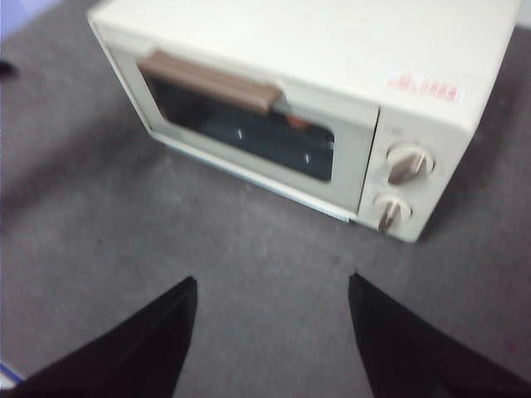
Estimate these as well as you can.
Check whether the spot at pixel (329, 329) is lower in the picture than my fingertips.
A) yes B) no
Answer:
A
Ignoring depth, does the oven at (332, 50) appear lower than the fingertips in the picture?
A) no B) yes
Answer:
A
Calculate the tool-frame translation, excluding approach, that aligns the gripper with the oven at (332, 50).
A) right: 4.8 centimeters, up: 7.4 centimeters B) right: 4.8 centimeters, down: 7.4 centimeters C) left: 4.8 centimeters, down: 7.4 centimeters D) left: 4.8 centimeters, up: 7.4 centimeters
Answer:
A
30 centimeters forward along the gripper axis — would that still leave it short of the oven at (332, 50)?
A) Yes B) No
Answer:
B
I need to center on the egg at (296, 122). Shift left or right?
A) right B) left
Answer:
A
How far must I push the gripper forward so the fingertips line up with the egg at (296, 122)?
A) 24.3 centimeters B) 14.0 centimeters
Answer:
A
